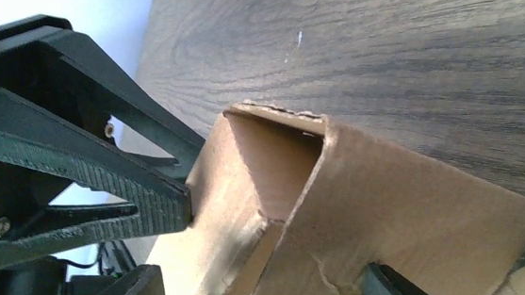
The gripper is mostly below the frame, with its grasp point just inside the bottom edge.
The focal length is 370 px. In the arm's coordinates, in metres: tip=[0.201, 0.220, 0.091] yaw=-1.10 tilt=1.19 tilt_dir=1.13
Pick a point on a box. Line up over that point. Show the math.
Box: at (303, 198)
Going straight down, the gripper lands at: (263, 286)
Offset right in the image ≈ 0.028 m
Offset up in the image ≈ 0.016 m
Image right, in the arm's axes = (cos(yaw), sin(yaw)) = (cos(-1.10), sin(-1.10)) = (0.454, -0.891)
Image up, in the arm's axes = (-sin(yaw), cos(yaw)) = (0.891, 0.454)
Move = offset right × image right + offset up × image up = 0.028 × (0.454, -0.891) + 0.016 × (0.891, 0.454) = (0.027, -0.018) m
Target = tip + move = (0.201, 0.220) + (0.027, -0.018) = (0.228, 0.202) m
Distance to move = √(0.027² + (-0.018)²) = 0.032 m
Lined up to begin with (within 0.02 m)? 0.032 ≥ 0.02, so no
